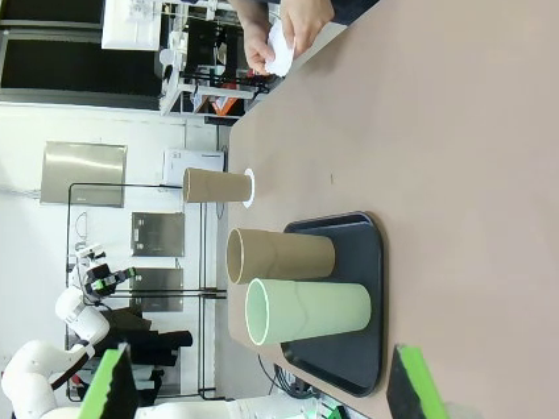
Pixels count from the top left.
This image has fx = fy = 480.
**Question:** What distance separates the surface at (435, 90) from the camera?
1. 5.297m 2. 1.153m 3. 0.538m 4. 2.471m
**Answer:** 3. 0.538m

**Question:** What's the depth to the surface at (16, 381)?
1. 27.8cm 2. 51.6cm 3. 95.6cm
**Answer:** 3. 95.6cm

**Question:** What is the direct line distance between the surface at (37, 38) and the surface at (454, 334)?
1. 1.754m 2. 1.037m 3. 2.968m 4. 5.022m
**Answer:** 4. 5.022m

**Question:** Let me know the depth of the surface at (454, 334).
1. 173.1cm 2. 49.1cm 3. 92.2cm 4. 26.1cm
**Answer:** 2. 49.1cm

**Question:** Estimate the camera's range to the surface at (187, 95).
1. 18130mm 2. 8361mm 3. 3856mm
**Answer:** 3. 3856mm

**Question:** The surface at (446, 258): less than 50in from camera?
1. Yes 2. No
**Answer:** 1. Yes

